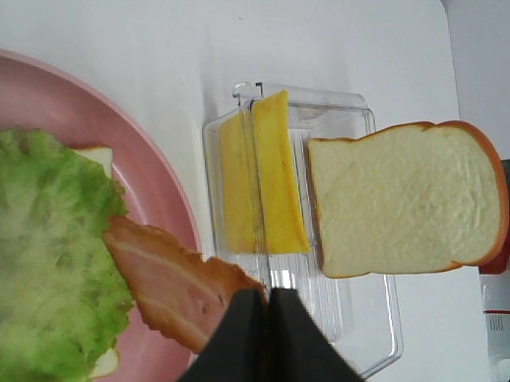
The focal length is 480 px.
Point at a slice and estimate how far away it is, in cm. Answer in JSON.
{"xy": [414, 202], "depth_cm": 33.0}
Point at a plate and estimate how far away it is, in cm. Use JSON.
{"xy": [0, 89], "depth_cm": 21.5}
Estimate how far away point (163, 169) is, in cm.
25.3
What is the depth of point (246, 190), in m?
0.284
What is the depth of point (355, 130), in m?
0.376
